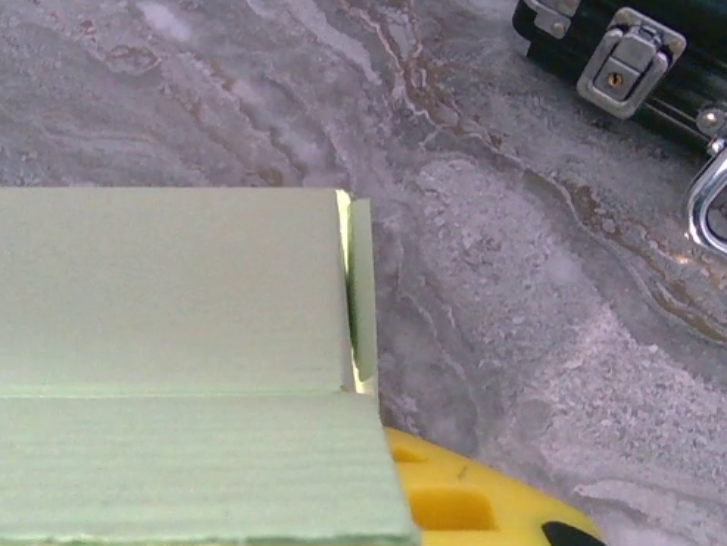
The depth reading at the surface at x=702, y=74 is 198 mm.
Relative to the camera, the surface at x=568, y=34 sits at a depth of 219 mm.
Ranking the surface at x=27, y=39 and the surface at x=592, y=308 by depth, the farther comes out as the surface at x=27, y=39.
